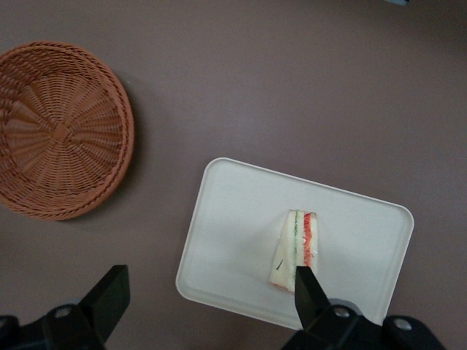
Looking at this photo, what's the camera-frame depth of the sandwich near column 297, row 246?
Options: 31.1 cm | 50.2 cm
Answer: 50.2 cm
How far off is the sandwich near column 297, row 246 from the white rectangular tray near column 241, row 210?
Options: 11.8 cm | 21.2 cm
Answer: 11.8 cm
